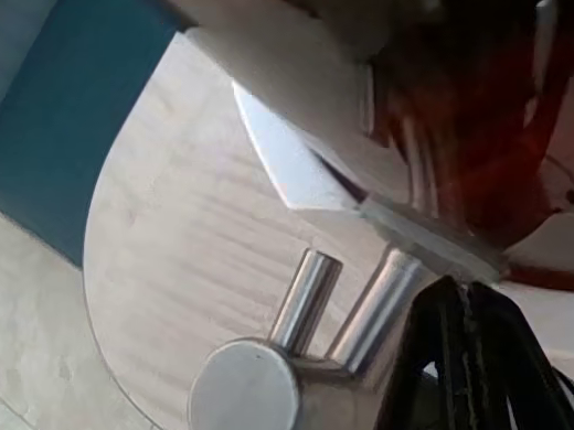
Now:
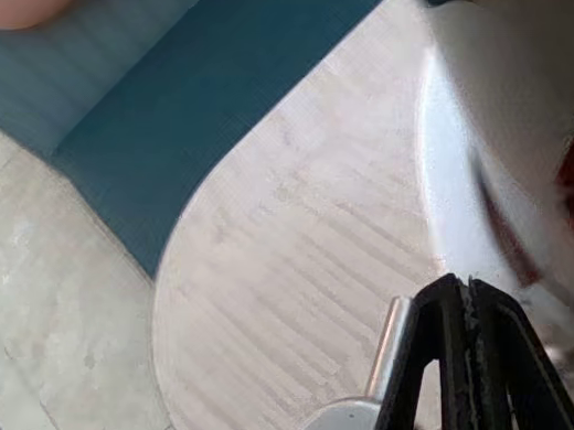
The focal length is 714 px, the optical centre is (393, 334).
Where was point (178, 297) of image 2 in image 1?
[107, 284]
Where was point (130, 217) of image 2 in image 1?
[55, 224]
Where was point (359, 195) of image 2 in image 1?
[250, 143]
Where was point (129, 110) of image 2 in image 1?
[26, 116]
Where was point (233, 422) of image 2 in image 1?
[189, 386]
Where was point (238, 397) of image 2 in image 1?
[187, 361]
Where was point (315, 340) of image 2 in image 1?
[242, 290]
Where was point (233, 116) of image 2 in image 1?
[129, 96]
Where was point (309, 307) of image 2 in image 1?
[230, 261]
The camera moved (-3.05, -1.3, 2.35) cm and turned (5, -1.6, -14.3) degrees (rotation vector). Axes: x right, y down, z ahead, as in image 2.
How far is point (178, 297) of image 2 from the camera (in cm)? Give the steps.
Same point in image 1: (107, 284)
Lens distortion: small
Without the rotation = (107, 284) rotated by (-5, 1.6, 14.3) degrees = (145, 281)
Parallax in x = 145 - 178 = -33 px
Pixels from centre = 145 - 393 = -248 px
Depth = (focal length * move right - pixels from centre * move ahead) / parallax = (714 * (-3.05) - (-248) * 2.35) / (-33) = (-2177.7 - (-582.8)) / (-33) = -1594.9 / (-33) = 48.3 cm
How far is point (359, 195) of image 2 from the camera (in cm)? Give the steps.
Same point in image 1: (250, 143)
Lens distortion: small
Without the rotation = (250, 143) rotated by (-5, 1.6, 14.3) degrees = (316, 182)
Parallax in x = 316 - 359 = -43 px
Pixels from centre = 316 - 393 = -77 px
Depth = (focal length * move right - pixels from centre * move ahead) / parallax = (714 * (-3.05) - (-77) * 2.35) / (-43) = (-2177.7 - (-180.95)) / (-43) = -1996.75 / (-43) = 46.4 cm
